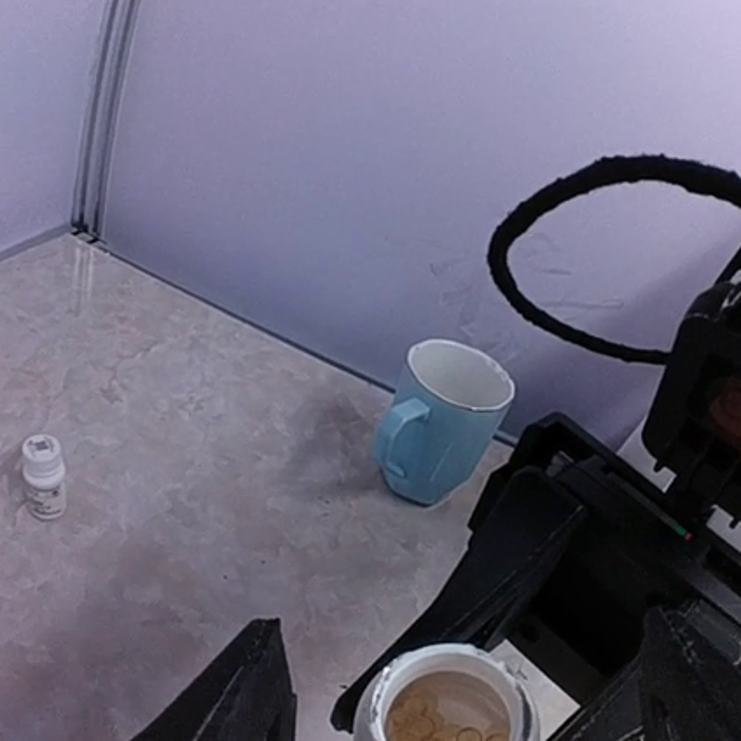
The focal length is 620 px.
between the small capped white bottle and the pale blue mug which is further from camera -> the pale blue mug
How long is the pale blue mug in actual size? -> 129mm
